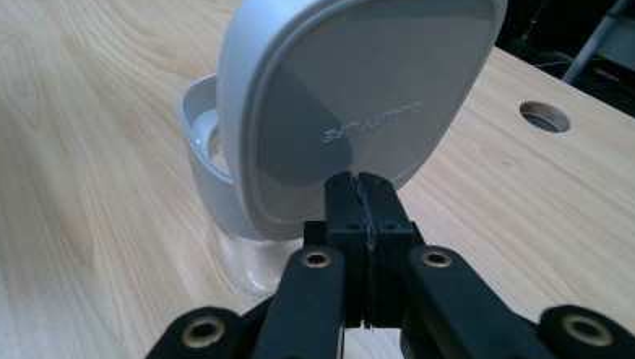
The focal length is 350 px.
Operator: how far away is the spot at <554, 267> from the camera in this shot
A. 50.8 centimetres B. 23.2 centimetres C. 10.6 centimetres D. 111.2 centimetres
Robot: B
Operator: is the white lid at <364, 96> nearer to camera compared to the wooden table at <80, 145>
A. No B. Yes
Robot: B
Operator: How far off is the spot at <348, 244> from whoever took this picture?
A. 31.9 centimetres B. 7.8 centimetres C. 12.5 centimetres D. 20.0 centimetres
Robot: B
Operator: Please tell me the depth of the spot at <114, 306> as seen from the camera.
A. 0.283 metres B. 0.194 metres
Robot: B
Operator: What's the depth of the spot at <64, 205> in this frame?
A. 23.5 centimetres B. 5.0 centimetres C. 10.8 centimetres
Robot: A
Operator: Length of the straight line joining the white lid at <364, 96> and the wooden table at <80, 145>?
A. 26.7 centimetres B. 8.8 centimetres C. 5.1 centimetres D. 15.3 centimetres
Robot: A
